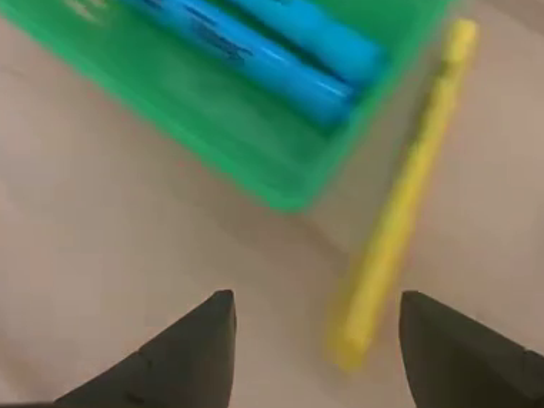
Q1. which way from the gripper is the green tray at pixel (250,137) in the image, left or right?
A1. Left.

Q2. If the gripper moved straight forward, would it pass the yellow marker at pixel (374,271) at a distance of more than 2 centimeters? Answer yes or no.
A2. Yes.

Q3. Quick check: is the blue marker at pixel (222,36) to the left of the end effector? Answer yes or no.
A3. Yes.

